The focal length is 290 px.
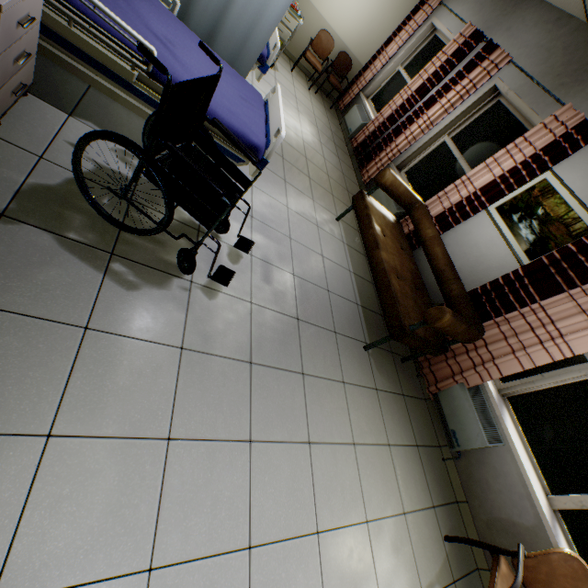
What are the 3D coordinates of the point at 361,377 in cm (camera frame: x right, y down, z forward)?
(66, 81, 288)

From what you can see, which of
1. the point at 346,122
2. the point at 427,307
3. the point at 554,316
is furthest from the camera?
the point at 346,122

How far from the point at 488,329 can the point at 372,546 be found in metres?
2.33

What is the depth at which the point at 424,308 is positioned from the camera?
10.9ft

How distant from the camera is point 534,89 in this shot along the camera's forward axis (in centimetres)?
371

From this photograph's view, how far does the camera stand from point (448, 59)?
4812 mm

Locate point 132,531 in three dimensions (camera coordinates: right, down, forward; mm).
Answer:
(-692, 1019, 1262)

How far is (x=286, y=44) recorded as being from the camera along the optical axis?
5152mm

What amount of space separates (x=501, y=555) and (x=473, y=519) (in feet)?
2.12

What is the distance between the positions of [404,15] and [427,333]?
23.4 ft

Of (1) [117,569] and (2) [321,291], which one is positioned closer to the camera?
(1) [117,569]

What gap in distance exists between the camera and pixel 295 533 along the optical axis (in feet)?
5.66

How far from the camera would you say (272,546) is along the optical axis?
161 cm

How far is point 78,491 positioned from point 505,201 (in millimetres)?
4574

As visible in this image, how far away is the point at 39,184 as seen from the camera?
66.2 inches

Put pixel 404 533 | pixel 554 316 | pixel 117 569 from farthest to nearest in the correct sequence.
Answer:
pixel 554 316
pixel 404 533
pixel 117 569

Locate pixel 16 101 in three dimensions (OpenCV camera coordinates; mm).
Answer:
(-1631, -1130, 1726)

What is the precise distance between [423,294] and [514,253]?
1.05 metres

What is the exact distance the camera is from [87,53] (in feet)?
5.86

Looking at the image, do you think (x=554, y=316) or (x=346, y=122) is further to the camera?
(x=346, y=122)

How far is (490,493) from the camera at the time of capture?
280 cm

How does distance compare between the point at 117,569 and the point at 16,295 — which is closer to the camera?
the point at 117,569

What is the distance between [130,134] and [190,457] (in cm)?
238
